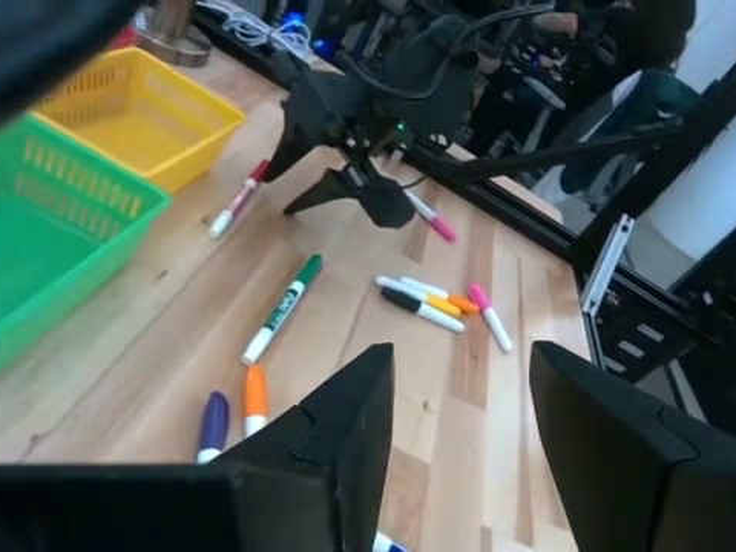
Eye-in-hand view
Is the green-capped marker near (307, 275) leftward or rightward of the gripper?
left
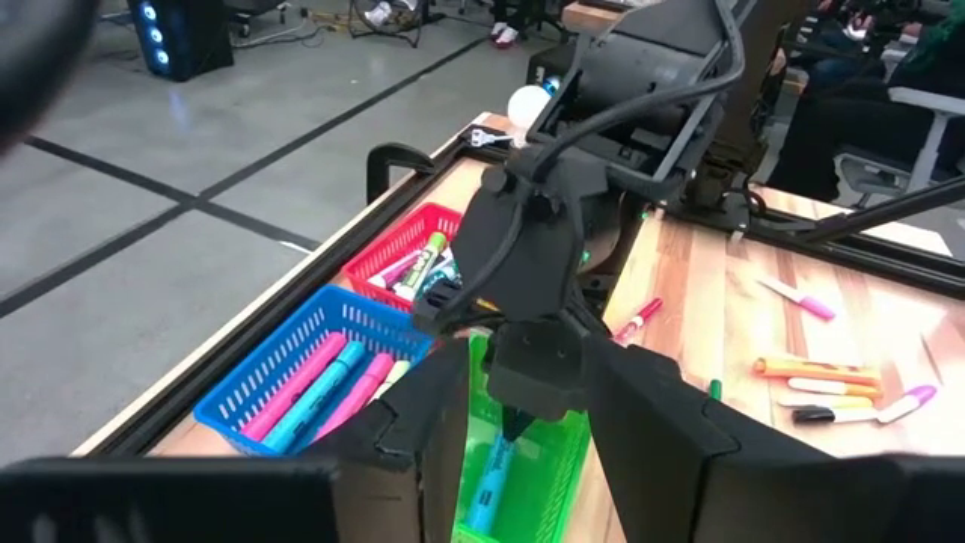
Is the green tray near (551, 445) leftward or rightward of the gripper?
right
